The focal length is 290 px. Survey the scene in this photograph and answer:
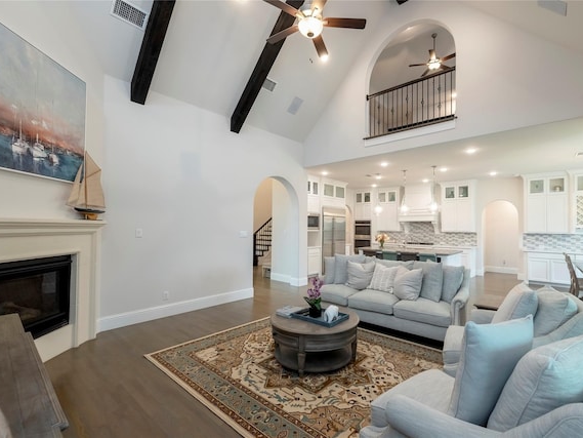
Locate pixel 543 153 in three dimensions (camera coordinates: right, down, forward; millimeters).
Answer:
(4683, -1217, 5187)

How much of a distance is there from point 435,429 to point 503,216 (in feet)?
32.6

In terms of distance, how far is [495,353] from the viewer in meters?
1.22

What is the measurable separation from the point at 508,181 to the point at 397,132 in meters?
4.76

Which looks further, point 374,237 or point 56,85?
point 374,237

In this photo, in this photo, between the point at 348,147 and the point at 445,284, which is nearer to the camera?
the point at 445,284

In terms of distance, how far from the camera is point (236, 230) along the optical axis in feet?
18.2

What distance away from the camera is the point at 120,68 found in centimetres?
403

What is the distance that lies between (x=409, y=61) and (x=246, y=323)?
7.41 m

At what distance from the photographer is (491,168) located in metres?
6.57

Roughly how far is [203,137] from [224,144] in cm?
43

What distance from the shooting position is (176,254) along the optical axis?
15.4ft

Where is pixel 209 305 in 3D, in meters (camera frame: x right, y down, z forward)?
(-1.42, 1.50, 5.04)

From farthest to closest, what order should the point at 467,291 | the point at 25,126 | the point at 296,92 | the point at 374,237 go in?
1. the point at 374,237
2. the point at 296,92
3. the point at 467,291
4. the point at 25,126

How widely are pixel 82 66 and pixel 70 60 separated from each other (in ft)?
0.59

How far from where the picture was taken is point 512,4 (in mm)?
3584

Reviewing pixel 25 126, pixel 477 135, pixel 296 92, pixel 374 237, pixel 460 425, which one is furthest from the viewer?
pixel 374 237

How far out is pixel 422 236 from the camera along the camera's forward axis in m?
9.10

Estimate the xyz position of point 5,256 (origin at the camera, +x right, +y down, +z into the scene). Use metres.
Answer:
(-2.64, 0.35, 2.73)

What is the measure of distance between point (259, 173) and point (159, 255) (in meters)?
2.51

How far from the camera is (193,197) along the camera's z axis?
492 centimetres

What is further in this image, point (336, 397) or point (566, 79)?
point (566, 79)

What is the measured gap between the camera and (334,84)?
19.9ft
